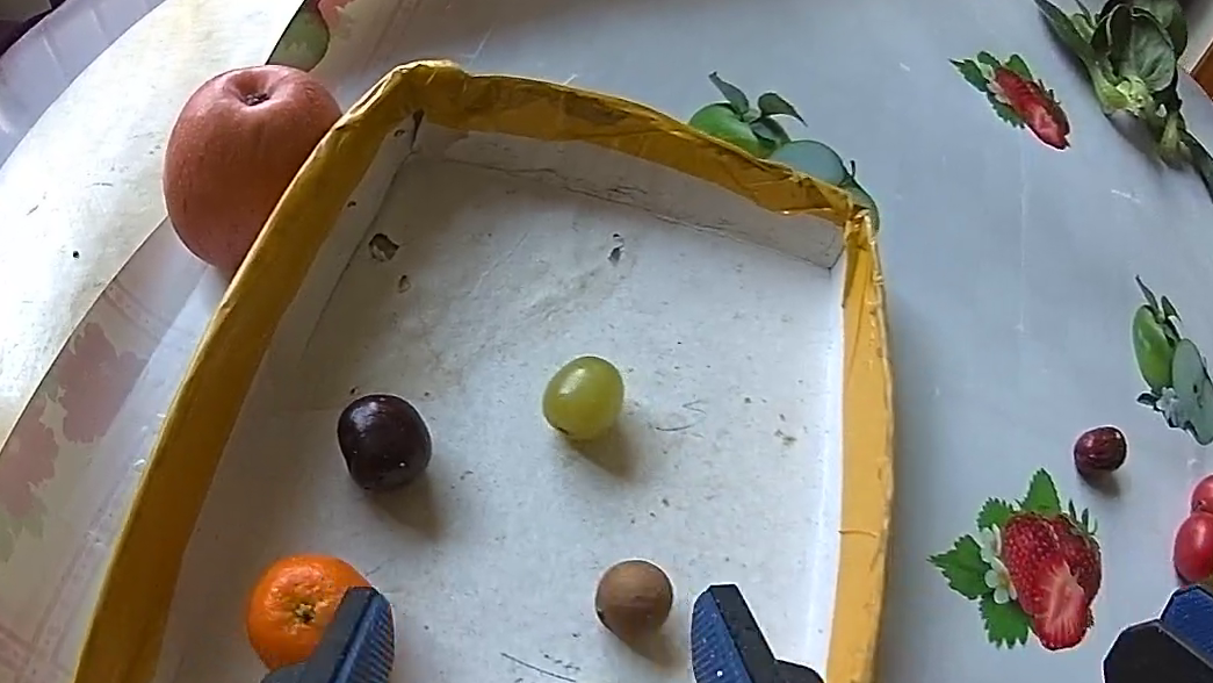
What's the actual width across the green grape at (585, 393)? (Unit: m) About 0.023 metres
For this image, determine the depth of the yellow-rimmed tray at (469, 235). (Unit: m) About 0.257 metres
